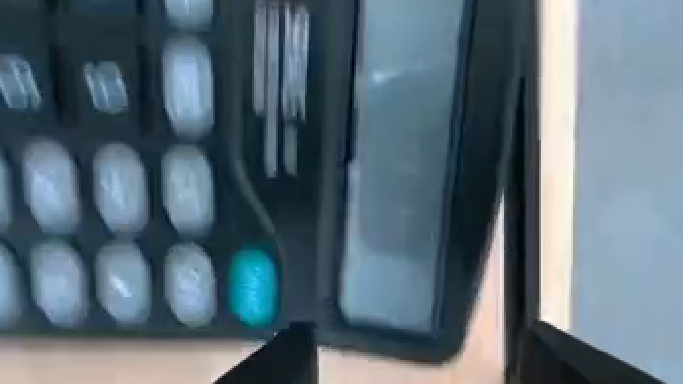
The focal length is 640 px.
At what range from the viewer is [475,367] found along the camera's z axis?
20.9 cm

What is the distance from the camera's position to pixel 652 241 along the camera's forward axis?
48.10 inches

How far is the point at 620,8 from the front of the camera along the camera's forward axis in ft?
3.582

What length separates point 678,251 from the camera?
1243 millimetres

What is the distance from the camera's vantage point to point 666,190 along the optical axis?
3.947 ft

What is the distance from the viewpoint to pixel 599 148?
1147 millimetres

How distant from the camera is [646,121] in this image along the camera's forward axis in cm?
115.6
